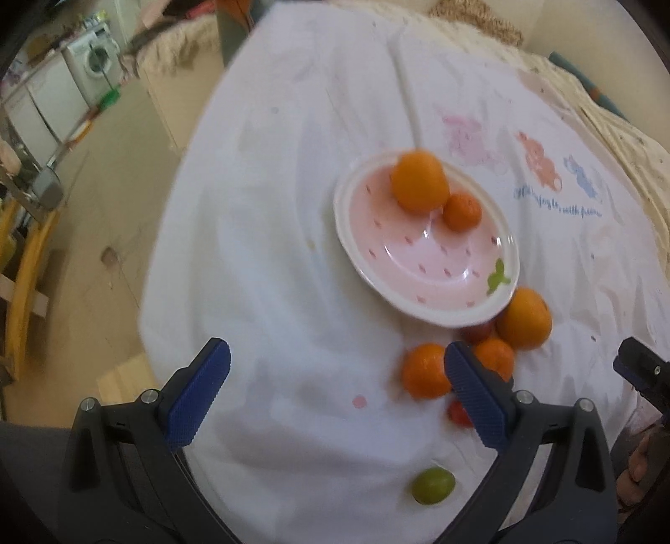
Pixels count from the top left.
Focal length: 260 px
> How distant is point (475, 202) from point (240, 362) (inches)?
about 10.2 in
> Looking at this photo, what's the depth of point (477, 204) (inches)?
about 9.3 in
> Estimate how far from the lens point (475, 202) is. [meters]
about 0.235 m
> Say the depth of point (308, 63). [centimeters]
about 30.6 cm
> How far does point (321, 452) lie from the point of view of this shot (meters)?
about 0.140 m
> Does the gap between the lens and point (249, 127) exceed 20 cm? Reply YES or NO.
YES
